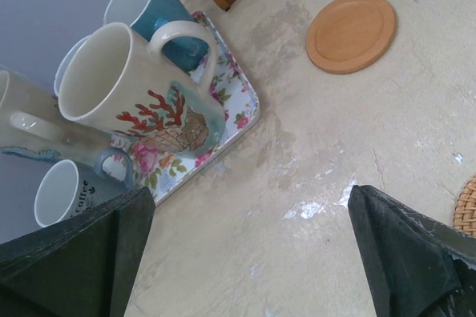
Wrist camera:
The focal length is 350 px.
(1) The small smooth orange wooden coaster near (351, 32) width?
(a) 175 mm (b) 89 mm (c) 45 mm (d) 23 mm
Solution: b
(2) What is the true 3D distance from the blue cup near (151, 8) to the small smooth orange wooden coaster near (351, 32)?
(a) 427 mm (b) 896 mm (c) 204 mm
Solution: c
(3) Distance of the blue cup near (151, 8) from the lens?
(a) 741 mm (b) 350 mm
Solution: b
(4) Looking at this photo, what's the depth of the small smooth orange wooden coaster near (351, 32)?
(a) 1338 mm (b) 334 mm (c) 669 mm (d) 167 mm
Solution: b
